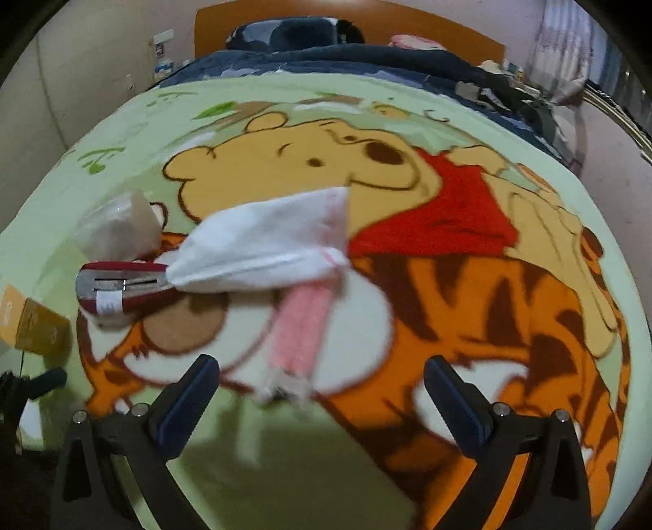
Seen from the camera, pixel (177,358) lies at a depth of 0.151 meters.
In camera coordinates, pixel (289,250) has a depth of 0.152 meters.
The picture puts pixel (214,412) at a depth of 0.135 meters.
The direct distance between pixel (289,250) and pixel (421,322) works out to 0.105 meters.
The estimated depth of pixel (492,182) from the camera is 0.291 meters.
In this image, the depth of pixel (222,124) is roughly 0.329 meters.
